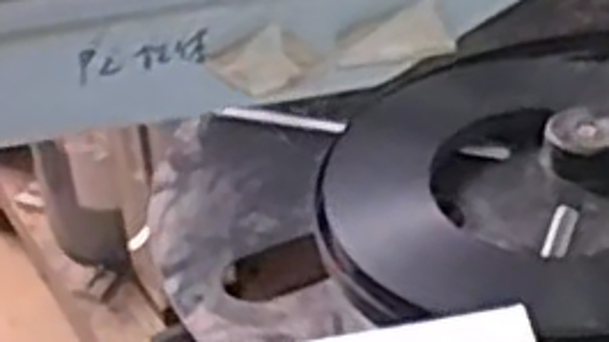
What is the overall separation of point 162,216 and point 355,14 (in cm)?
50.7

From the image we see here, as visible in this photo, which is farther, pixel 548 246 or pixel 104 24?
pixel 548 246

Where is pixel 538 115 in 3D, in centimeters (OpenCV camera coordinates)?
(20.8, -4.9, 117.9)

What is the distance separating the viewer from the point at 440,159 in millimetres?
1146

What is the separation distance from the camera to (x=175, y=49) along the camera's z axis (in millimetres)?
665

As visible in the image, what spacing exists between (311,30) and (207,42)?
52mm

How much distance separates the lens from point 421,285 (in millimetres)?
1050

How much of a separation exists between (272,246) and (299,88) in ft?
1.371

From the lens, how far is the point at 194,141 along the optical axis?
3.976 ft

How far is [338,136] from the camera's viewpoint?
3.849 ft

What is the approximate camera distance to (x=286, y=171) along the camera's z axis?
3.783 ft

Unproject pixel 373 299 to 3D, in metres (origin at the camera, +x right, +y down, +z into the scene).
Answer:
(0.055, 0.102, 1.051)

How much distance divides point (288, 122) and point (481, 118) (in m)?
0.173

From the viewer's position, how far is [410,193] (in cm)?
111.1

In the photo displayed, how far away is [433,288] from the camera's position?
3.437ft

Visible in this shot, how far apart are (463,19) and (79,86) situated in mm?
196

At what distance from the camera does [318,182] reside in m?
1.135

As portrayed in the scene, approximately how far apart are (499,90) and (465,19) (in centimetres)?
54.5

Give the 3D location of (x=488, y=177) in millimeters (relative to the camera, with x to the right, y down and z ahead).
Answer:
(156, 6, 1128)
